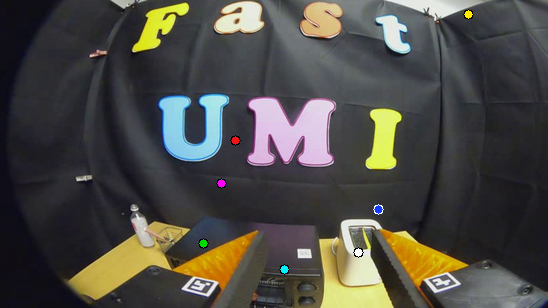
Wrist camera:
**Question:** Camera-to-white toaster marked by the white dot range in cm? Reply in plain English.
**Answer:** The white toaster marked by the white dot sits 43.6 cm from the camera.

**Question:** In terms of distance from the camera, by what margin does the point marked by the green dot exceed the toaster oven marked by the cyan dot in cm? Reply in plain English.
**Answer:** How much farther the point marked by the green dot is than the toaster oven marked by the cyan dot from the camera: 8.8 cm.

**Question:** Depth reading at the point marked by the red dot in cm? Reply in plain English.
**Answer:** The point marked by the red dot sits 86.6 cm from the camera.

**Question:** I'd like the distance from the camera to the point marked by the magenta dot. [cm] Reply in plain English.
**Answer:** The point marked by the magenta dot appears at a camera distance of 88.5 cm.

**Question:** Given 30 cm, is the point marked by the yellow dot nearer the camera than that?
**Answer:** No.

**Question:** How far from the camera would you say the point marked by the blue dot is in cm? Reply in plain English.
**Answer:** The point marked by the blue dot appears at a camera distance of 89.5 cm.

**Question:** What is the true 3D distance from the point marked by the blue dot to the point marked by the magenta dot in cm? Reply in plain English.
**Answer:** The distance separating the point marked by the blue dot and the point marked by the magenta dot is roughly 73.0 cm.

